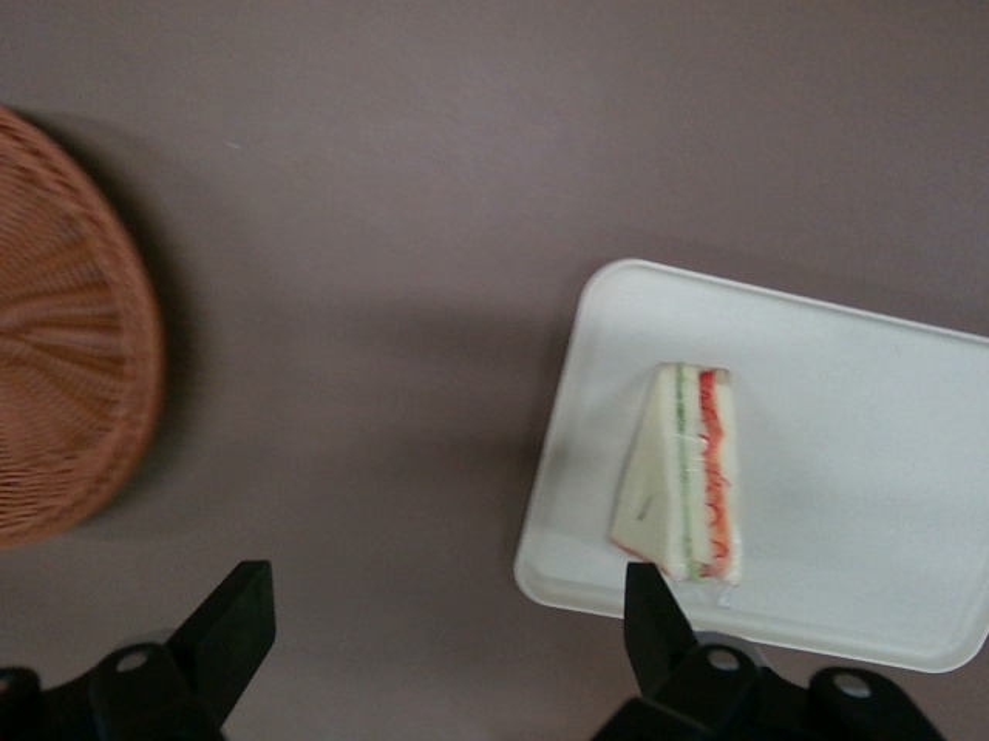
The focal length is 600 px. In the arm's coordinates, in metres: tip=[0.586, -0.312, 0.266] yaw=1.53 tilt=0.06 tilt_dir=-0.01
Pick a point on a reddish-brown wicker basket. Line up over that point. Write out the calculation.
Reddish-brown wicker basket: at (81, 328)
Going straight down, the gripper lands at: (478, 368)
Error right in the picture: about -0.263 m
Error up in the picture: about 0.033 m
Picture right, in the arm's axes = (cos(yaw), sin(yaw)) = (cos(1.53), sin(1.53)) = (0.041, 0.999)
Picture up, in the arm's axes = (-sin(yaw), cos(yaw)) = (-0.999, 0.041)
Move = error right * picture right + error up * picture up = -0.263 * (0.041, 0.999) + 0.033 * (-0.999, 0.041) = (-0.044, -0.261) m
Target = tip + move = (0.586, -0.312) + (-0.044, -0.261) = (0.542, -0.573) m
Distance to move = sqrt((-0.044)^2 + (-0.261)^2) = 0.265 m
Lined up already (within 0.02 m)? 0.265 >= 0.02, so no
